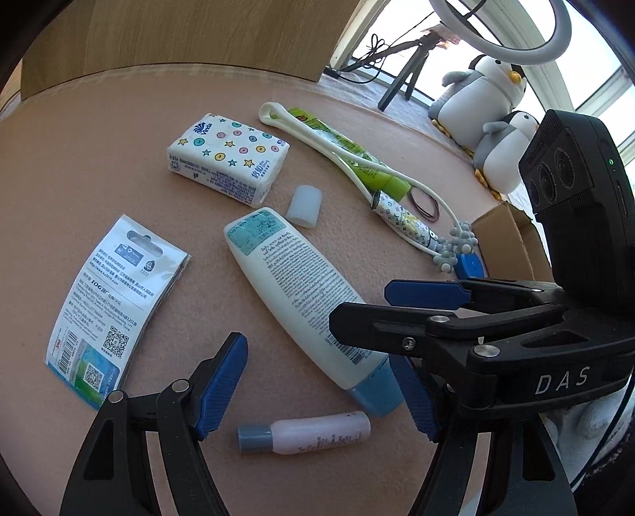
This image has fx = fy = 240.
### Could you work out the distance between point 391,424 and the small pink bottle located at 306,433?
About 71mm

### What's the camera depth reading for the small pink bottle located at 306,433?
About 101mm

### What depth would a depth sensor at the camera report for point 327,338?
About 121mm

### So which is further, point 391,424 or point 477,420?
Point 391,424

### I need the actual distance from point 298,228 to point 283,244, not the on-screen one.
About 41mm

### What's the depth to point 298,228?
About 169mm

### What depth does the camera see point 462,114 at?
About 374mm

